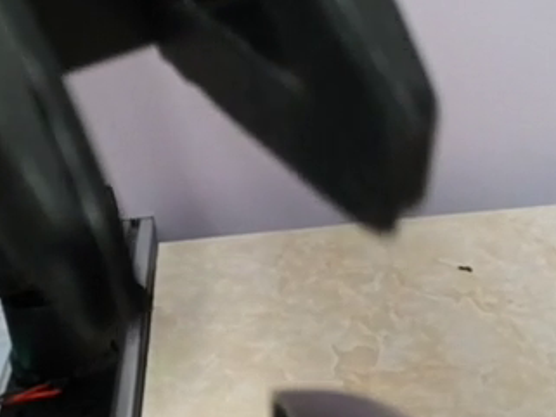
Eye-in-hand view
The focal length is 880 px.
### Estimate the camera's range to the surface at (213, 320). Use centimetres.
59.3 cm.

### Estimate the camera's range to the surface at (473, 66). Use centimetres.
71.5 cm.

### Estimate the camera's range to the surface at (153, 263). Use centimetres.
68.2 cm.

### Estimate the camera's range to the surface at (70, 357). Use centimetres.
51.5 cm.

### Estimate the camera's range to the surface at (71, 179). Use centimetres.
7.0 cm.

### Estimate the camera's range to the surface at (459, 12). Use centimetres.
69.4 cm.

